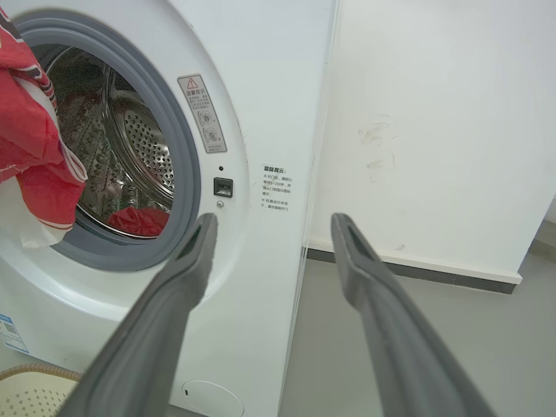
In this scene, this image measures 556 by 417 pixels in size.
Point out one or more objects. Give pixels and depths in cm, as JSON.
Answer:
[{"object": "dark skirting", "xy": [421, 272], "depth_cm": 95.9}]

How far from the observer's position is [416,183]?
855mm

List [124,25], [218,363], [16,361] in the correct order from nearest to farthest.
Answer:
[124,25]
[218,363]
[16,361]

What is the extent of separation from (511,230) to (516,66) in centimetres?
45.6

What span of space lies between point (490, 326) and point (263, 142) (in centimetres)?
89.6

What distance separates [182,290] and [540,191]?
3.429ft

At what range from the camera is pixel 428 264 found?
93.7 centimetres

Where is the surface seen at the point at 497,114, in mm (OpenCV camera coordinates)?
(571, -244, 742)

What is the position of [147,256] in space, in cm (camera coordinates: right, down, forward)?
(-18.2, 6.7, 39.4)

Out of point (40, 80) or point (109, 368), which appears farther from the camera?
point (40, 80)

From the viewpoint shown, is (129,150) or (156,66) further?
(129,150)

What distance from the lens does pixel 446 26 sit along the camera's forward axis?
687 millimetres

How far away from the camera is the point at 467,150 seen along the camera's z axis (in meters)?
0.791

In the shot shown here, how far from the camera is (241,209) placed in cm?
33.1

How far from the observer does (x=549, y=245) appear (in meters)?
1.144

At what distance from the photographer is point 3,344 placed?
0.614 metres

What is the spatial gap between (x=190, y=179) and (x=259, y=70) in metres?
0.145

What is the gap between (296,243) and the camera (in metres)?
0.318
